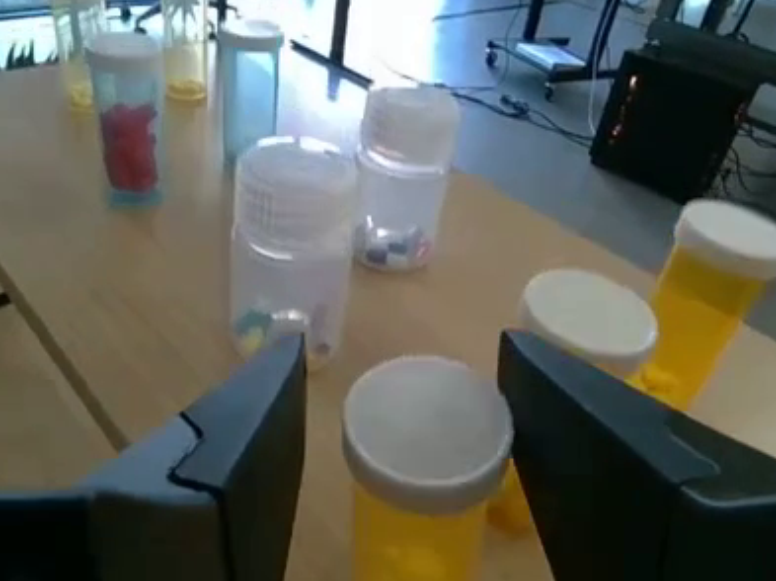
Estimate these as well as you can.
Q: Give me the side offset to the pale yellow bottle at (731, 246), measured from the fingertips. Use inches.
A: 3.2 inches to the right.
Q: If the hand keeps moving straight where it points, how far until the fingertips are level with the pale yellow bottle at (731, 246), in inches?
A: Approx. 1.9 inches.
